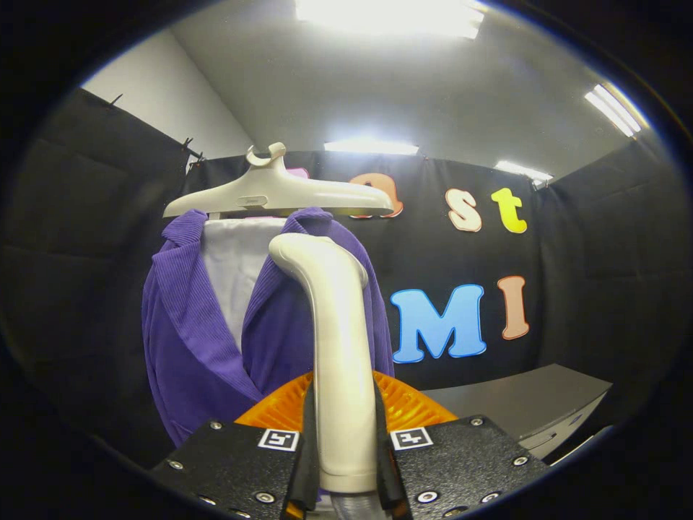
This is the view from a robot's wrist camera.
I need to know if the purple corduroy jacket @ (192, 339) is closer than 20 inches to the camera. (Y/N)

Y

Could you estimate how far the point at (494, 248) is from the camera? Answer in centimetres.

87.5 centimetres

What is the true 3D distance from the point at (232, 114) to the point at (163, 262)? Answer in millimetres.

2684 millimetres

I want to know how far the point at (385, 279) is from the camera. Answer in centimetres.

83.1 centimetres

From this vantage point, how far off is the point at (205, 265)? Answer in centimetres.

28.0 centimetres

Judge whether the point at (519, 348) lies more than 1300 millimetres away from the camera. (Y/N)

N

